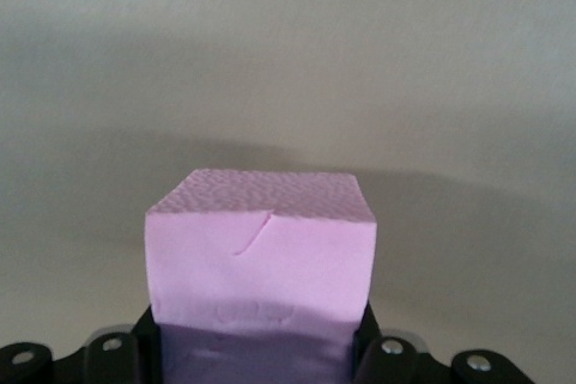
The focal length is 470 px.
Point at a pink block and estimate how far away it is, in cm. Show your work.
Position in the image: (259, 256)
Edge pixels: (151, 296), (367, 296)
Apparent size = 367 - 151 = 216 px
True size ~ 5.9 cm
Distance from the camera = focal length * true size / apparent size = 470 * 5.9 / 216 = 12.8 cm
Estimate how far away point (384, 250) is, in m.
0.244
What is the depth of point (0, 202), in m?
0.263
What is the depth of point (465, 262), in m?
0.240
